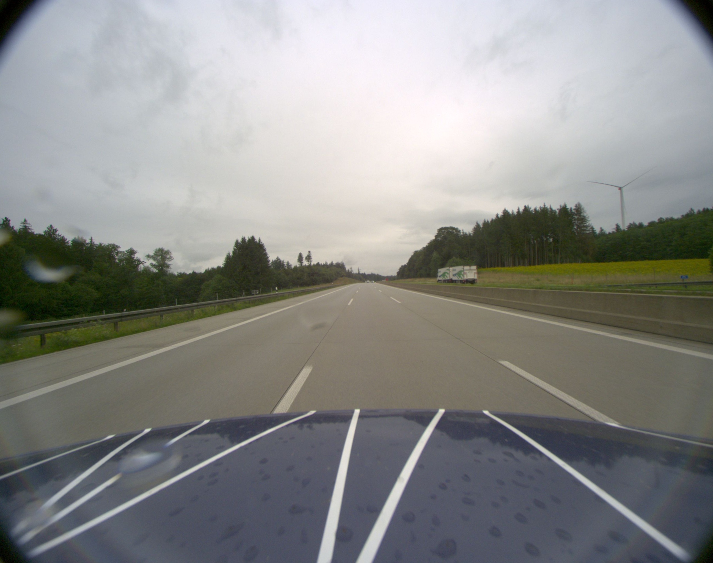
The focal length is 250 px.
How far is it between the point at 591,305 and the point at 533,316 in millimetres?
1988

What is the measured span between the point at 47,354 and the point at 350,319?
29.6 ft

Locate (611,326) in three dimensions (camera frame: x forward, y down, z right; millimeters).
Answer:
(7466, 1262, 7566)

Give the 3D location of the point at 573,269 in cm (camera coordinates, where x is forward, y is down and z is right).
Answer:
(6869, -407, 5916)

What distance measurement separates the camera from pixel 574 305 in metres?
8.88

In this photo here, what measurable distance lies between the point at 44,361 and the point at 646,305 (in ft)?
50.5

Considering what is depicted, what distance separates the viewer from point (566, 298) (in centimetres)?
923

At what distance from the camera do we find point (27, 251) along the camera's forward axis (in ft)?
206

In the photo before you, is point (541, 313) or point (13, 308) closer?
point (541, 313)

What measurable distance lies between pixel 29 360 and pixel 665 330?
15.4 m

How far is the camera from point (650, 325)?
6466 millimetres

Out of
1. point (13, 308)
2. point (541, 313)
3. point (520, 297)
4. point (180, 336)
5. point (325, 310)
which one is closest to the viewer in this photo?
point (180, 336)

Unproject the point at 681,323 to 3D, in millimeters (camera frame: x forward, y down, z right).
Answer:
(5871, 918, 7598)

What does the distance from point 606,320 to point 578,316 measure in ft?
3.29

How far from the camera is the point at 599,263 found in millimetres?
77081

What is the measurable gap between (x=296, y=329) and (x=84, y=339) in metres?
6.35

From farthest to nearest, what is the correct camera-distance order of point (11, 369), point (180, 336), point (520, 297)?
point (520, 297) > point (180, 336) > point (11, 369)

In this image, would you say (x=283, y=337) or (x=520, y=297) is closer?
(x=283, y=337)

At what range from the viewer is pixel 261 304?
1945 centimetres

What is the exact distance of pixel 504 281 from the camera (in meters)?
50.8

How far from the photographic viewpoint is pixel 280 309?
16.4 metres

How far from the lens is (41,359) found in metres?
6.14

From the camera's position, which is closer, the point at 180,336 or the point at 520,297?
the point at 180,336
